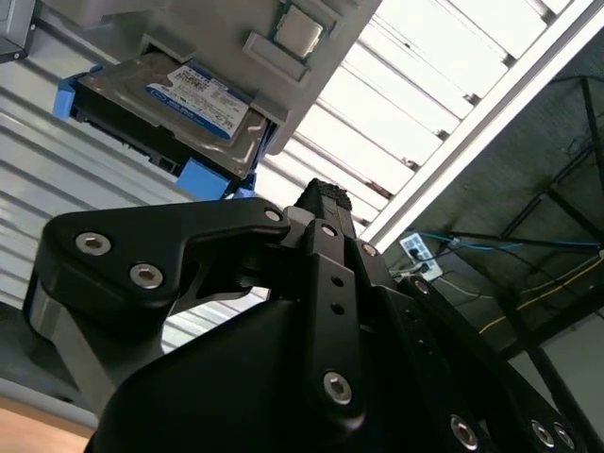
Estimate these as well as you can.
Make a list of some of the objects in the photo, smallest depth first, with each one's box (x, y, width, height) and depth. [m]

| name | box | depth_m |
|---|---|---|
| silver CPU chip | [79, 53, 189, 124] | 0.247 |
| silver CPU chip | [274, 6, 50, 53] | 0.300 |
| white power strip | [399, 233, 44, 48] | 1.422 |

